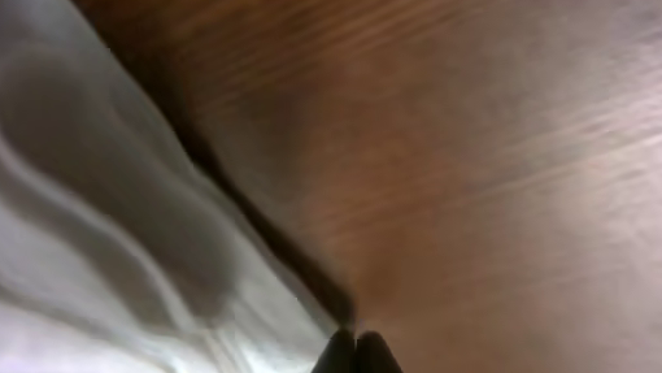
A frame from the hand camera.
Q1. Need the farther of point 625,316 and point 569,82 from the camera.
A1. point 625,316

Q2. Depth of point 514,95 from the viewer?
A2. 6.9 centimetres

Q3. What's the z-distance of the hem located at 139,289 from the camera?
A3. 9.9 centimetres

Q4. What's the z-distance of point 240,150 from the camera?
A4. 8.0 centimetres

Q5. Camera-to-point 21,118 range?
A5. 8.0 centimetres

